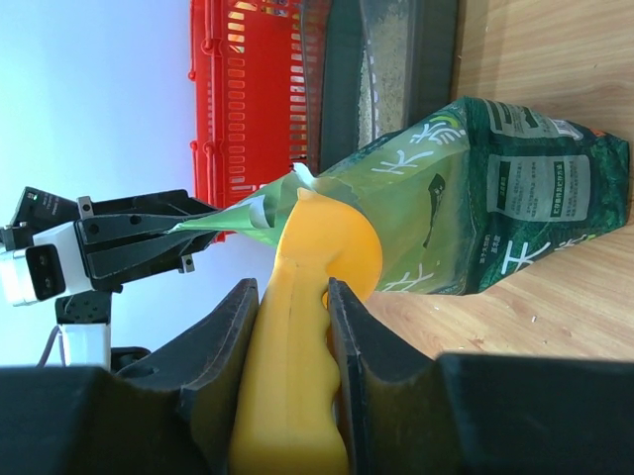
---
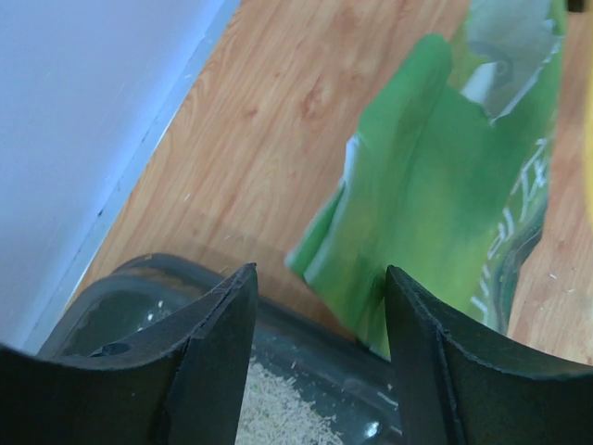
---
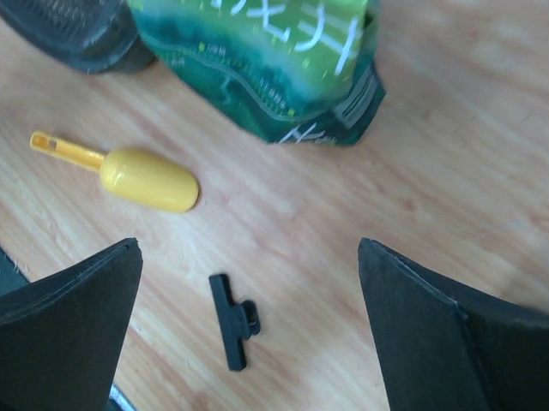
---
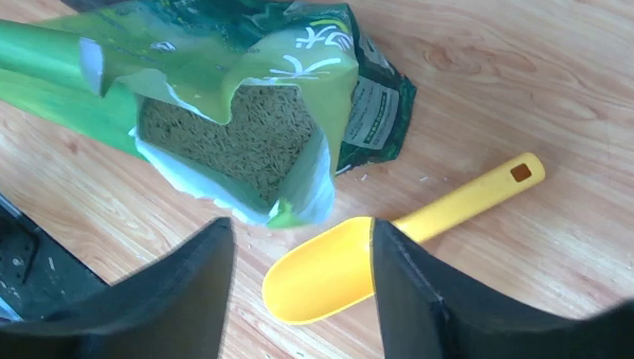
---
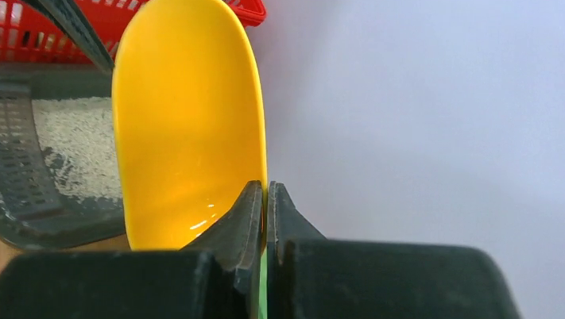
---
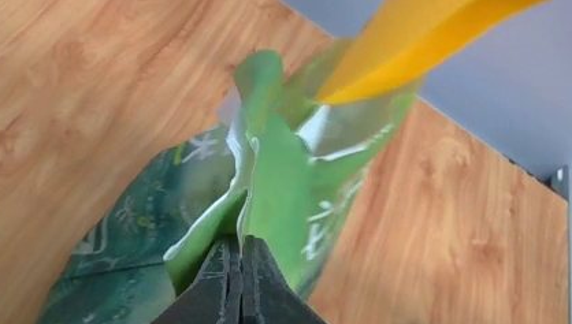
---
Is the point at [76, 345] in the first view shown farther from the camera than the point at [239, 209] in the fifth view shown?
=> Yes.
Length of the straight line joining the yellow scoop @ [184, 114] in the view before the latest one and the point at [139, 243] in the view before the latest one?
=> 5.8 cm.
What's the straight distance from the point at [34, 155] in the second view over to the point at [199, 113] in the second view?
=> 17.4 cm.
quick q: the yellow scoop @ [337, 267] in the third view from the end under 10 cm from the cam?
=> No.
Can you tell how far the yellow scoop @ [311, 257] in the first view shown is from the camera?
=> 16.0 cm.
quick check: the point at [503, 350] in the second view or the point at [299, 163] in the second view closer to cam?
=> The point at [503, 350] in the second view.
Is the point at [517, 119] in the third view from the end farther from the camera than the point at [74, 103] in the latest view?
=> No.
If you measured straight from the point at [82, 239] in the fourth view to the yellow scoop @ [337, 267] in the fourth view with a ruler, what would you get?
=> 33.7 cm.
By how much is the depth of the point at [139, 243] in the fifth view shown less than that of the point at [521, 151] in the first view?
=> 15.5 cm.
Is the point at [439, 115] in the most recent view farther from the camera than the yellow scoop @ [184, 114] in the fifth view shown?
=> Yes.
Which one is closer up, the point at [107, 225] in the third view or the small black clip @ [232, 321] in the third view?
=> The small black clip @ [232, 321] in the third view.
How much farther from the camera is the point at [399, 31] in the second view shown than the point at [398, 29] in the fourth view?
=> 8.7 cm.
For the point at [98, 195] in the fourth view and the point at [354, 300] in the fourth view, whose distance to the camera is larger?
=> The point at [98, 195] in the fourth view.
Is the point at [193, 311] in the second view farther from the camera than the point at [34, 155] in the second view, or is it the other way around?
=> The point at [34, 155] in the second view.
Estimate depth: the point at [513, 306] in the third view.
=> 8.9 cm.
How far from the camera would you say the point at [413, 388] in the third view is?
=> 10.3 cm.
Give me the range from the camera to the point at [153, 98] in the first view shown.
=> 88.3 cm.
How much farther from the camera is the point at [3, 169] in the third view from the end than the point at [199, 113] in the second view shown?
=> 9.4 cm.
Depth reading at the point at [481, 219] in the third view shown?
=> 32.9 cm.
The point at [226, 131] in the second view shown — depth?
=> 47.2 cm.
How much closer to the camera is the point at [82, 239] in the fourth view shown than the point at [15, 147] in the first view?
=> 28.6 cm.
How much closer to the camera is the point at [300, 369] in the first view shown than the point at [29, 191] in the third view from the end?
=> 46.8 cm.
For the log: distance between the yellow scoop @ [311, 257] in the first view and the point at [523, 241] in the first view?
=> 21.3 cm.
